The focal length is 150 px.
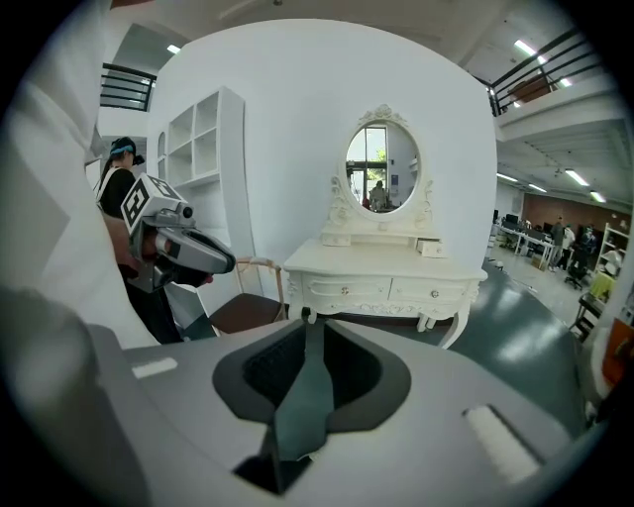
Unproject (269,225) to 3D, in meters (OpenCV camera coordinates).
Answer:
(-0.371, -0.201, 1.126)

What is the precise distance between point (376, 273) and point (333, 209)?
1.687 feet

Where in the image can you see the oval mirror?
[383, 169]

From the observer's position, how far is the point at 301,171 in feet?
3.03

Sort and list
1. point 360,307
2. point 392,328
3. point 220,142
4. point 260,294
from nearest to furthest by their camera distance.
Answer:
point 360,307 < point 220,142 < point 392,328 < point 260,294

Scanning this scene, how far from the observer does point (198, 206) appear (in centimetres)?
115.9

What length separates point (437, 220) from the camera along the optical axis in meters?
0.83

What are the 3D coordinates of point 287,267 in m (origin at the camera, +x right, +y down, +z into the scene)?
(-0.137, 0.077, 0.675)

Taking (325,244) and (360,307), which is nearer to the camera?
(360,307)

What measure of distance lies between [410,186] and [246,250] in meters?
1.27

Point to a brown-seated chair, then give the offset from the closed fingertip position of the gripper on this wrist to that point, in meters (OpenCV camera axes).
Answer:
[242,312], offset (-0.467, 0.334, 0.742)

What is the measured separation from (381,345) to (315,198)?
0.98 m

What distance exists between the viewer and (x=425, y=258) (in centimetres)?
67.7

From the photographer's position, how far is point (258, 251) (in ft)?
4.08

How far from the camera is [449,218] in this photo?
80.3cm

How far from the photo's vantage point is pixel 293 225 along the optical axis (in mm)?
1070

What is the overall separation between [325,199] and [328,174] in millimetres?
159

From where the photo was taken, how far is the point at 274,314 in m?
0.85

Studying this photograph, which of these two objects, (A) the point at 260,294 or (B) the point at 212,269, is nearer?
(B) the point at 212,269
